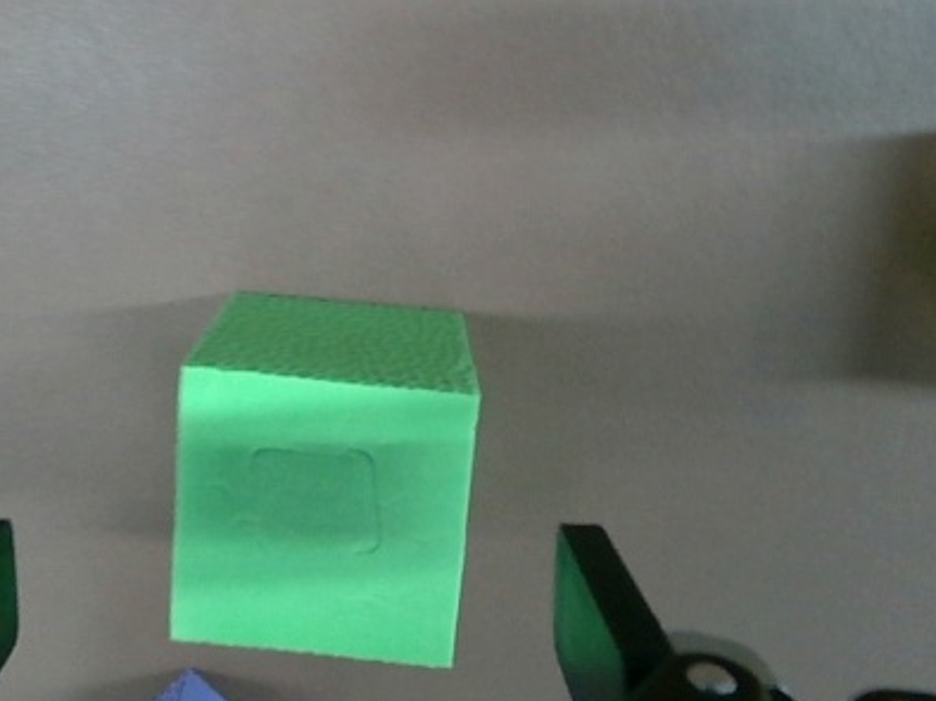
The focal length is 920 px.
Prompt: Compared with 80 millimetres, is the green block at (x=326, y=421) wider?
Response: No

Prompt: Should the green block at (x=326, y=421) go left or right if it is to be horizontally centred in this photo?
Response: Right

